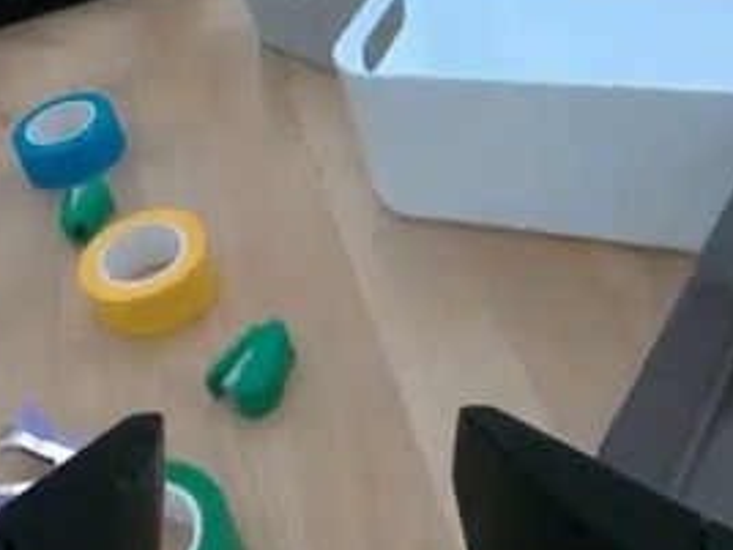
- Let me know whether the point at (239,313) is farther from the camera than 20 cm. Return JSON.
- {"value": true}
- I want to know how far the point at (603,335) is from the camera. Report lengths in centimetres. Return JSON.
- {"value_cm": 35.7}
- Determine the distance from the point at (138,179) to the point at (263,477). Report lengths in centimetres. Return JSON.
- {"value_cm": 22.2}
